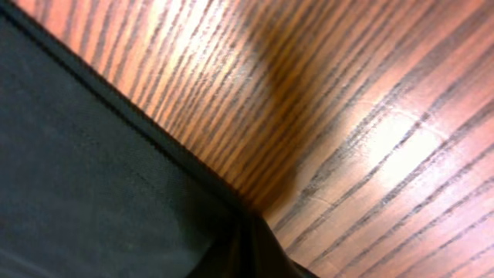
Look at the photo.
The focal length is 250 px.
Question: Distance from the end of the fingers to the black fabric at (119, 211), please. No need to be exact.
Answer: 0.05 metres, roughly.

